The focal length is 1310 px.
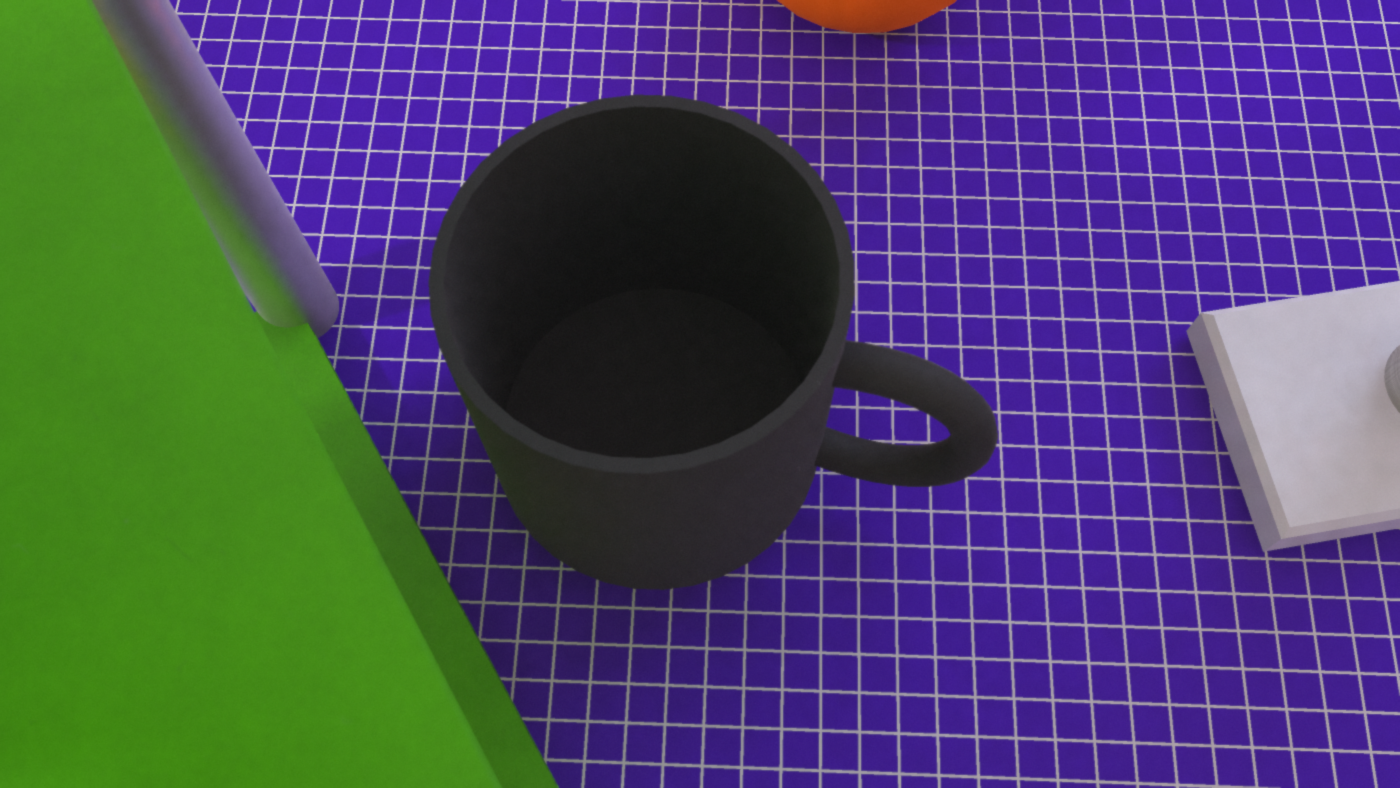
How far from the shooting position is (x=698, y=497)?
10.26 inches

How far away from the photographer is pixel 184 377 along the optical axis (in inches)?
6.65

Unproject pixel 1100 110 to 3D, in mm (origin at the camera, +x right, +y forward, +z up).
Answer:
(115, 376, 81)

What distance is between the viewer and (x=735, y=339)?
1.129 ft

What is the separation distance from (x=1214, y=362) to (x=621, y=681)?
0.169m

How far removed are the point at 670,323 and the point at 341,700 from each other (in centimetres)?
20.3

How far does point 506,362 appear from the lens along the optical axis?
328 millimetres

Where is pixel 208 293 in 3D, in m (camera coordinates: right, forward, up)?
(-0.065, 0.174, 0.013)

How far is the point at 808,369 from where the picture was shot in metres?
0.325

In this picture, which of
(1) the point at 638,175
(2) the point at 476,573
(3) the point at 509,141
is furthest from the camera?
(2) the point at 476,573

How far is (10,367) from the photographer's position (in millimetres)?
170

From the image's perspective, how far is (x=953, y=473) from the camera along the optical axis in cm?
29.1

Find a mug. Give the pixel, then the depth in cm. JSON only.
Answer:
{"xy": [669, 340], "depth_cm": 34.4}

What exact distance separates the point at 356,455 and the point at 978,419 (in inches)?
6.07

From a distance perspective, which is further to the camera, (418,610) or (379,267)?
(379,267)

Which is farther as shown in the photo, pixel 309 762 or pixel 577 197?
pixel 577 197

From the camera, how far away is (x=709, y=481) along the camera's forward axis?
0.254m

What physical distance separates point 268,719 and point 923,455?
0.591ft
